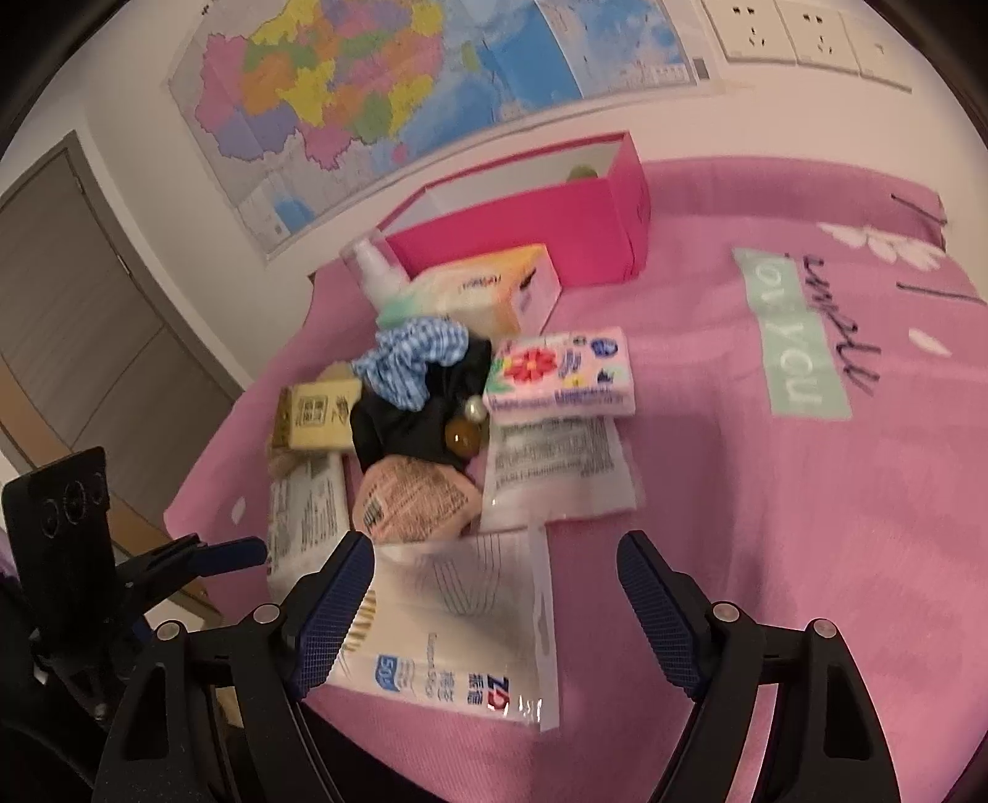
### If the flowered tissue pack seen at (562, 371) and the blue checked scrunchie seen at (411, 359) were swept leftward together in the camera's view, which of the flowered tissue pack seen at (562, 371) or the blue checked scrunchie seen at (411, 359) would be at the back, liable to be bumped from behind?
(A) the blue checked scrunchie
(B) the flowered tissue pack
B

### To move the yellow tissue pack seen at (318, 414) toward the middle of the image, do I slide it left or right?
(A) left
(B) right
B

